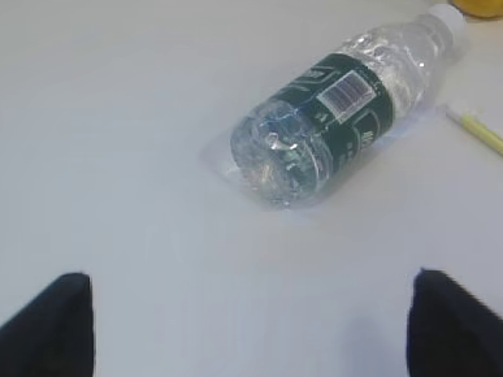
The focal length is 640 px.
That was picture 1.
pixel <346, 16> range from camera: 47.4 cm
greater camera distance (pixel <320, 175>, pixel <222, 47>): pixel <222, 47>
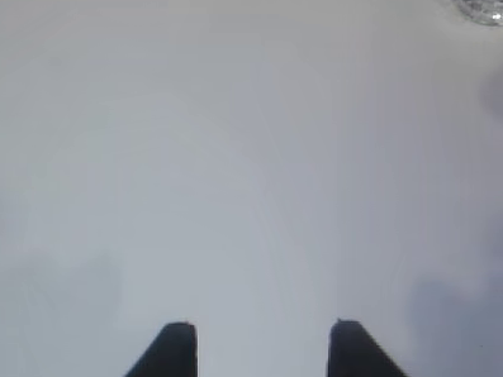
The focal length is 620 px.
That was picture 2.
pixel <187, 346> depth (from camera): 10.5 cm
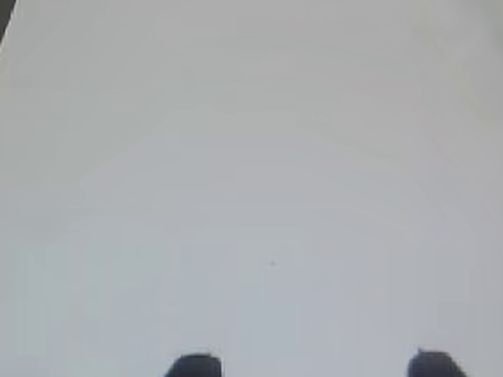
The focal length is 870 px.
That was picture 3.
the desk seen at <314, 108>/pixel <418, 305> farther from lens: the desk seen at <314, 108>
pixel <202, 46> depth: 51.6 cm
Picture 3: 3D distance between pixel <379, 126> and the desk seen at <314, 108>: 3.9 cm
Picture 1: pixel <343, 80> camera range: 36.2 cm
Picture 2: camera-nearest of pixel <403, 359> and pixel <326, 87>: pixel <403, 359>
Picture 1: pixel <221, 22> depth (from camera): 47.0 cm
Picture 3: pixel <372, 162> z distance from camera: 43.8 cm
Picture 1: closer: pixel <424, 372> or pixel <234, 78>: pixel <424, 372>
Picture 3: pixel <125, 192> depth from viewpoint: 46.8 cm
